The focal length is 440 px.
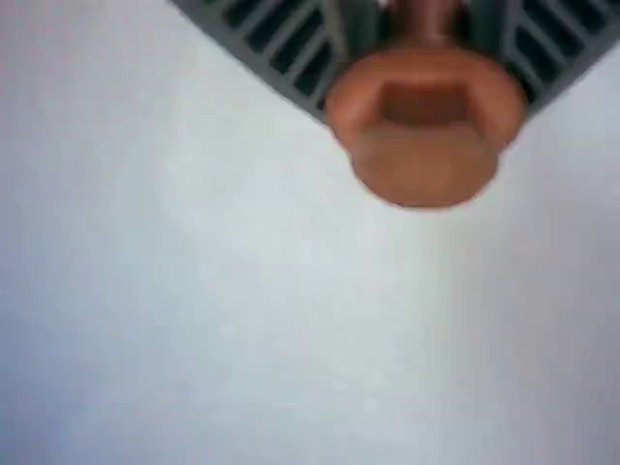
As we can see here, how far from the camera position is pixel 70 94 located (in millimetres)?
136

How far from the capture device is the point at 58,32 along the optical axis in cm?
12.8

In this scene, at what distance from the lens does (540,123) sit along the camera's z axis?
0.421 feet

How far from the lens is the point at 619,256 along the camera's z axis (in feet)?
0.478

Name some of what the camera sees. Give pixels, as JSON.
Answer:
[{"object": "orange plastic bolt", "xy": [424, 130]}]

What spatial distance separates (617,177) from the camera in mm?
133

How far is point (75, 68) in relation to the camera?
132 millimetres
